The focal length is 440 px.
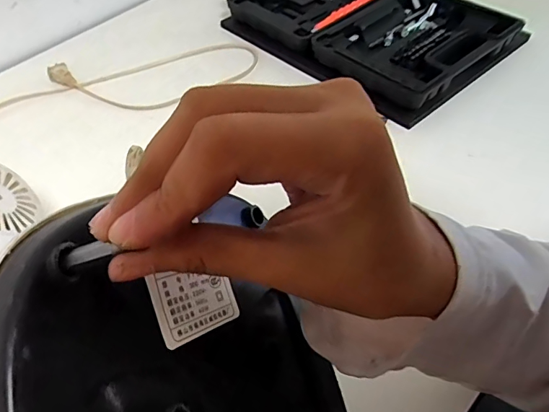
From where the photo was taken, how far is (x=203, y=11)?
0.693 metres

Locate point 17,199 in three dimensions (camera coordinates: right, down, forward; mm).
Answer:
(-192, -5, 314)

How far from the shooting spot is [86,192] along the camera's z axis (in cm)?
46.3

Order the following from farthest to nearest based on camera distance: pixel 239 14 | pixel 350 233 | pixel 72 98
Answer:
pixel 239 14 → pixel 72 98 → pixel 350 233

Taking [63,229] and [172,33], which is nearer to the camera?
[63,229]

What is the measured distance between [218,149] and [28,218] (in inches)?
10.48

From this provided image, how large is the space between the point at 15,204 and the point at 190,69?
0.349 m

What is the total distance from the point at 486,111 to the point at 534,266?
21.95 inches

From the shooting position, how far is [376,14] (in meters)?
0.601

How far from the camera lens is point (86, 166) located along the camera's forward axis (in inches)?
19.27

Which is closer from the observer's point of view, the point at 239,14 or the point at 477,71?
the point at 477,71

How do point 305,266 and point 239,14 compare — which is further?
point 239,14

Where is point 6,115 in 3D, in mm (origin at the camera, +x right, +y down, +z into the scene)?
(-343, -115, 536)

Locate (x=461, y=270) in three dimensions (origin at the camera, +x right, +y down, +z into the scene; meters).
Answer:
(0.073, 0.026, 0.183)

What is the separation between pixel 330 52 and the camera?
1.786ft

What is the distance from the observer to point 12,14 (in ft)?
1.978

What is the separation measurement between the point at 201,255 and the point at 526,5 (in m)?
0.815

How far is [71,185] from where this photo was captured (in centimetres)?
46.9

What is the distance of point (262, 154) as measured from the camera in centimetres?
11.0

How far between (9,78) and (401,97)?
51.6 cm

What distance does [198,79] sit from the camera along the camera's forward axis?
0.582 meters

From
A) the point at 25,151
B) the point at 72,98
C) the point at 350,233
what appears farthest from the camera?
the point at 72,98

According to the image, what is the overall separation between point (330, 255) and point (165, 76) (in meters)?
0.522
